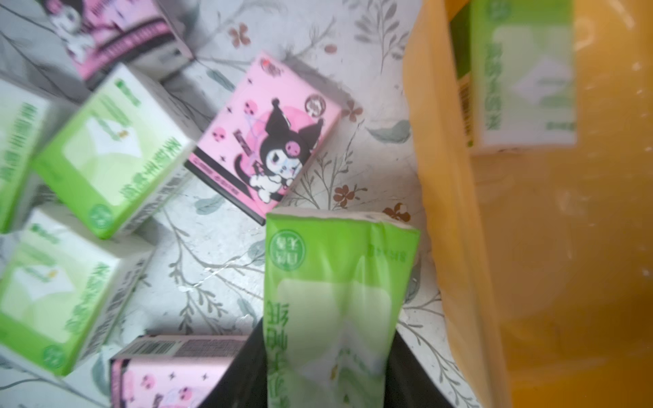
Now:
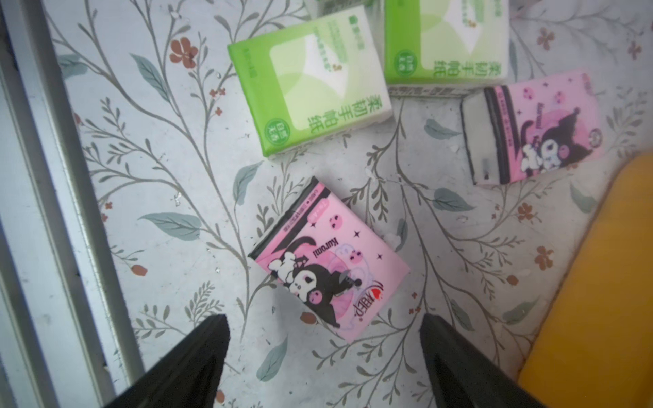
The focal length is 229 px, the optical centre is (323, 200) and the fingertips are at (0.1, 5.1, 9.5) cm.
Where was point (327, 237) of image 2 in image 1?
[151, 399]
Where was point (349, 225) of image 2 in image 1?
[162, 375]
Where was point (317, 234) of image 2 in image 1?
[140, 403]
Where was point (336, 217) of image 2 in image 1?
[147, 378]
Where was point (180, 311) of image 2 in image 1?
out of view
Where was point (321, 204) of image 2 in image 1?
[124, 380]
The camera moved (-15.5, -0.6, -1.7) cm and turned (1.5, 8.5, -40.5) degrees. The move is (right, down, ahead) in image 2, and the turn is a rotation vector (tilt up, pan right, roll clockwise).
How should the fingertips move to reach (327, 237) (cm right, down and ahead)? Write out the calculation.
Match in image 1: (151, 399)
Lens distortion: small
Without the rotation = (151, 399) rotated by (-1.5, -8.5, 40.5) degrees = (-27, 241)
Parallax in x = -27 - 327 = -354 px
Pixels from centre = -27 - 323 = -350 px
Depth = (focal length * move right - pixels from centre * move ahead) / parallax = (229 * (-15.5) - (-350) * (-1.7)) / (-354) = (-3549.5 - 595) / (-354) = -4144.5 / (-354) = 11.7 cm
Right of the camera = (x - centre x) * depth / focal length = (327 - 323) * 11.7 / 229 = 0.2 cm
Down from the camera = (y - centre y) * depth / focal length = (237 - 200) * 11.7 / 229 = 1.9 cm
Offset = (right, down, depth) - fingertips = (0.2, 1.9, 11.7) - (0.1, 5.1, 9.5) = (0.1, -3.2, 2.2) cm
If I closed now, would that point be between the fingertips? no
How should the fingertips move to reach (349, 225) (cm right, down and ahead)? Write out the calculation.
Match in image 1: (162, 375)
Lens distortion: small
Without the rotation = (162, 375) rotated by (-1.5, -8.5, 40.5) degrees = (7, 227)
Parallax in x = 7 - 349 = -342 px
Pixels from centre = 7 - 323 = -316 px
Depth = (focal length * move right - pixels from centre * move ahead) / parallax = (229 * (-15.5) - (-316) * (-1.7)) / (-342) = (-3549.5 - 537.2) / (-342) = -4086.7 / (-342) = 11.9 cm
Right of the camera = (x - centre x) * depth / focal length = (349 - 323) * 11.9 / 229 = 1.4 cm
Down from the camera = (y - centre y) * depth / focal length = (225 - 200) * 11.9 / 229 = 1.3 cm
Offset = (right, down, depth) - fingertips = (1.4, 1.3, 11.9) - (0.1, 5.1, 9.5) = (1.3, -3.8, 2.4) cm
If I closed now, would that point be between the fingertips? no
